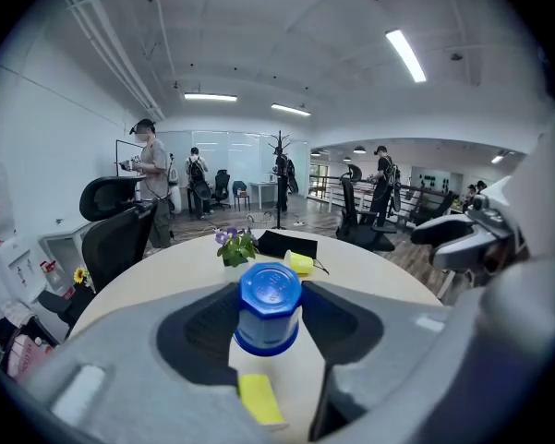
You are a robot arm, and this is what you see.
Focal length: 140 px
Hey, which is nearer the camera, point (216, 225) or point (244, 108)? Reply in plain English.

The nearer one is point (216, 225).

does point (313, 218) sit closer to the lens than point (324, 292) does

No

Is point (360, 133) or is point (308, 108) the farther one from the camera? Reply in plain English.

Point (308, 108), I'd say.

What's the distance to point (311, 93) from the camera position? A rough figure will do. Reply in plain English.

Somewhere near 3.3 meters.

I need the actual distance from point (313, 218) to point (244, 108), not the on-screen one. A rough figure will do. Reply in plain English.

Somewhere around 4.0 meters.

